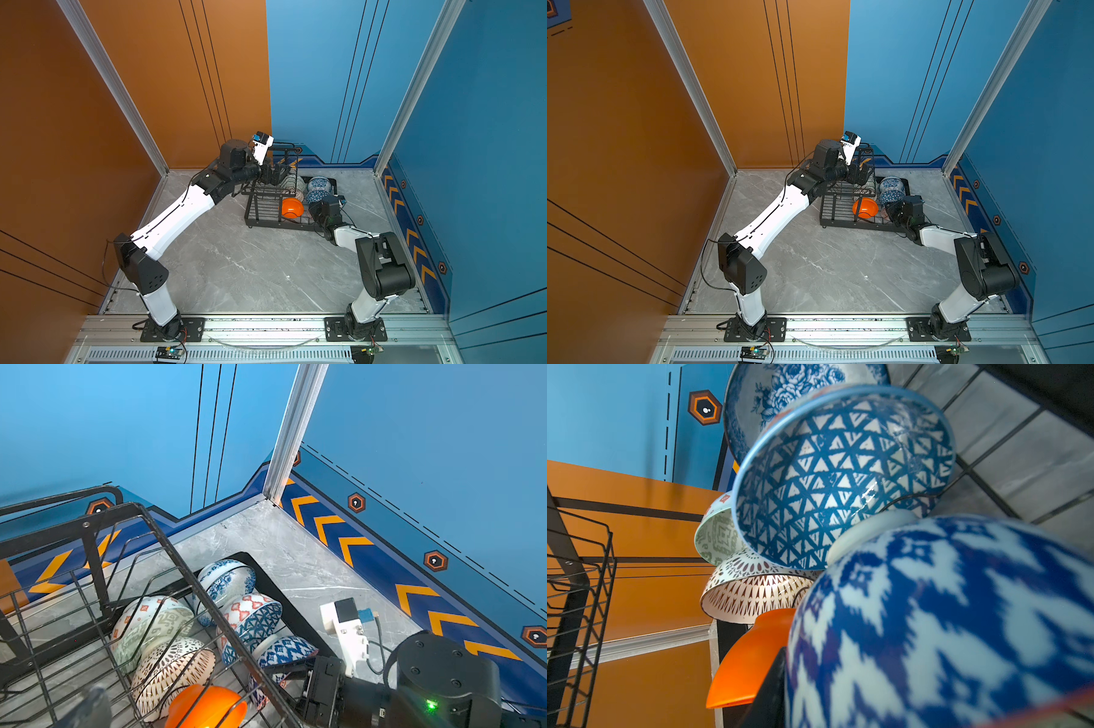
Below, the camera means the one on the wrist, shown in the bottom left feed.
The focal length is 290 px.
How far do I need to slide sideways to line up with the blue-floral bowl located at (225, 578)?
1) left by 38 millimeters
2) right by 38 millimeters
1

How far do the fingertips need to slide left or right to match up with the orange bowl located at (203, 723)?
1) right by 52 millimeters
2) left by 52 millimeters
2

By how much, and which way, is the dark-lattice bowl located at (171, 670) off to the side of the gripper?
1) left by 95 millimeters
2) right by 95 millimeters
1

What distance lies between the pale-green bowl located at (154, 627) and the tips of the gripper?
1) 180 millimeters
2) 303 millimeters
2

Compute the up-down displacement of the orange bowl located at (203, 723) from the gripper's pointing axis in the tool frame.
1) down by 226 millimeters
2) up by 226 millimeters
1

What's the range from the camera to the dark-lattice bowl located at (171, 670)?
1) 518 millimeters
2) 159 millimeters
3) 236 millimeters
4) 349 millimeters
4

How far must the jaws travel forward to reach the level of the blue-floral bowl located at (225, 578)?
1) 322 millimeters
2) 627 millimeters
1

